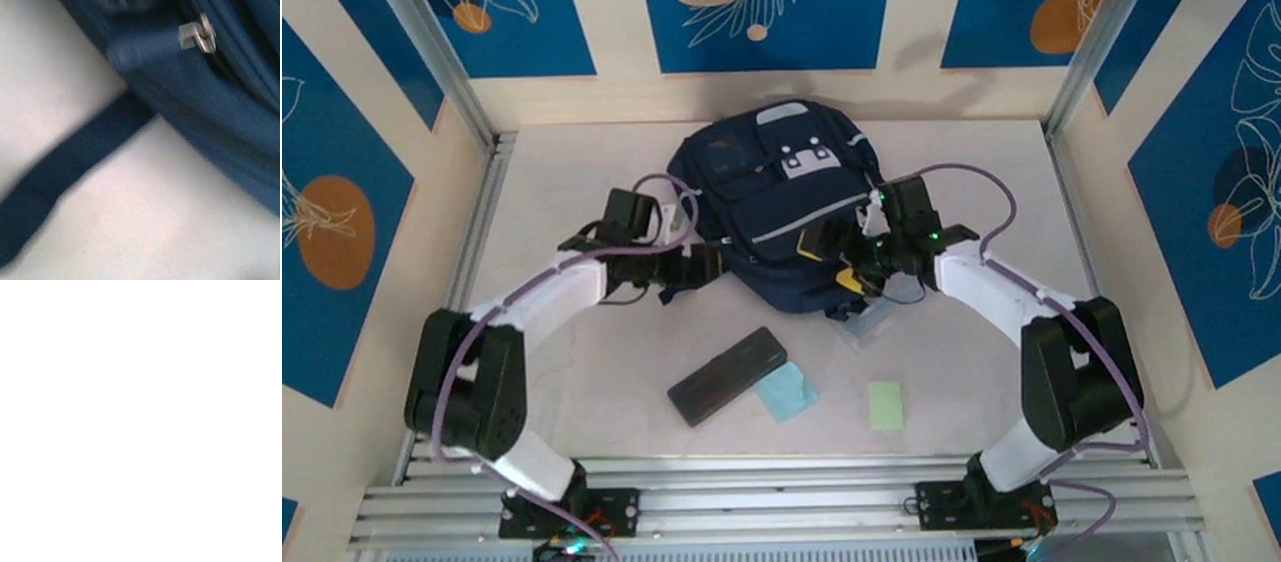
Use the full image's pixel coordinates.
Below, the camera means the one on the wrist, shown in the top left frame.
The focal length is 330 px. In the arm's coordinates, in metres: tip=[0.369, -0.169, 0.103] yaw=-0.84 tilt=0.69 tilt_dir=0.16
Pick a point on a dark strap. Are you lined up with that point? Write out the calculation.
Dark strap: at (48, 184)
Going straight down, the gripper lands at: (67, 223)
Error right in the picture ≈ -0.010 m
Error up in the picture ≈ 0.020 m
Picture right, in the arm's axes = (cos(yaw), sin(yaw)) = (cos(-0.84), sin(-0.84)) = (0.667, -0.745)
Picture up, in the arm's axes = (-sin(yaw), cos(yaw)) = (0.745, 0.667)
Move = error right · picture right + error up · picture up = -0.010 · (0.667, -0.745) + 0.020 · (0.745, 0.667) = (0.008, 0.021) m
Target = tip + move = (0.369, -0.169) + (0.008, 0.021) = (0.377, -0.148) m
Distance to move = √(0.008² + 0.021²) = 0.022 m
Lined up (within 0.02 m)? 0.022 ≥ 0.02, so no
